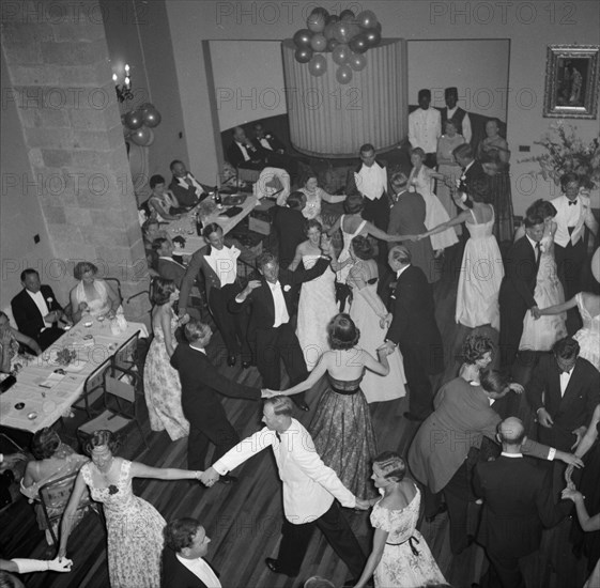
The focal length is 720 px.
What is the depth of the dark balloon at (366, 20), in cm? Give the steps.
Endpoints: (356, 19), (377, 19)
Actual size ≈ 26.5 cm
Size in pixels = 377 − 356 = 21 px
Distance = focal length × actual size / size in pixels = 720 × 26.5 / 21 = 908.6 cm
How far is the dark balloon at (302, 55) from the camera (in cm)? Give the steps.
Endpoints: (294, 54), (313, 54)
Actual size ≈ 25.6 cm
Size in pixels = 313 − 294 = 19 px
Distance = focal length × actual size / size in pixels = 720 × 25.6 / 19 = 970.1 cm
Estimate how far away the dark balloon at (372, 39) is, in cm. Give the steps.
Endpoints: (371, 28), (371, 48)
Actual size ≈ 25.4 cm
Size in pixels = 48 − 28 = 20 px
Distance = focal length × actual size / size in pixels = 720 × 25.4 / 20 = 914.4 cm
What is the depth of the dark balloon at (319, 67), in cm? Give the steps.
Endpoints: (317, 54), (317, 76)
Actual size ≈ 30.6 cm
Size in pixels = 76 − 54 = 22 px
Distance = focal length × actual size / size in pixels = 720 × 30.6 / 22 = 1001.5 cm
